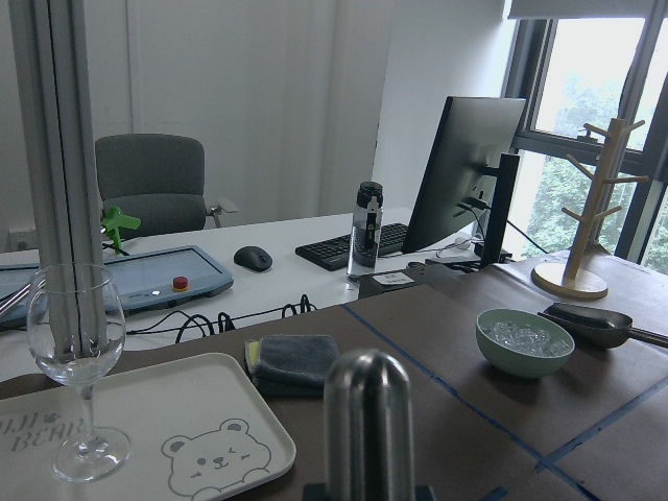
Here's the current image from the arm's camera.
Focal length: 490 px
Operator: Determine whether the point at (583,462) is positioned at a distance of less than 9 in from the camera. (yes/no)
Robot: No
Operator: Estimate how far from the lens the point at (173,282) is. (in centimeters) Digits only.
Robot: 99
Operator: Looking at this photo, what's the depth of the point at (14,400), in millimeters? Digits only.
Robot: 533
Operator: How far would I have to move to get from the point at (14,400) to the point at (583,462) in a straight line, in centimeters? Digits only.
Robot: 64
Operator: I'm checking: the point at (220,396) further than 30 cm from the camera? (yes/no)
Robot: Yes
